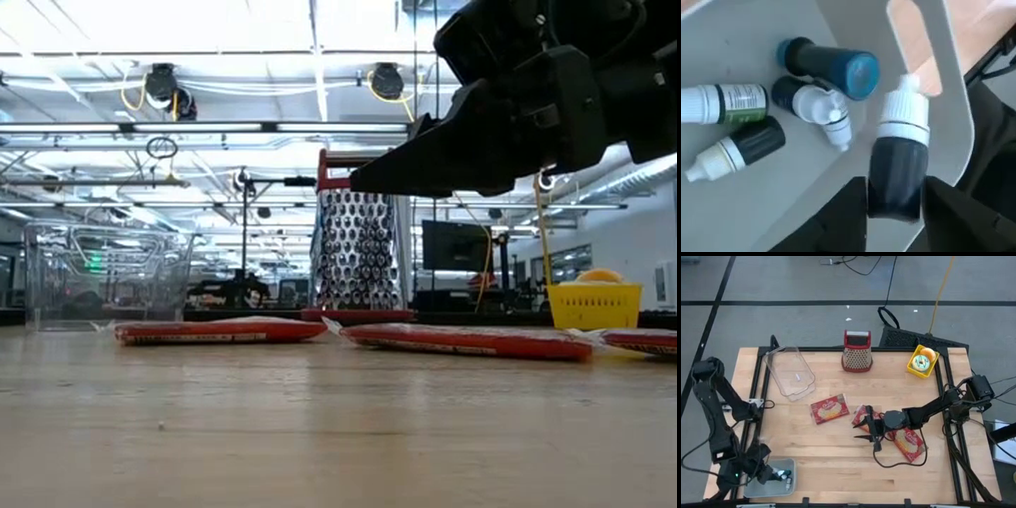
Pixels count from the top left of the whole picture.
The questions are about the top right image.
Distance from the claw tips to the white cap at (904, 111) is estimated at 26 millimetres.
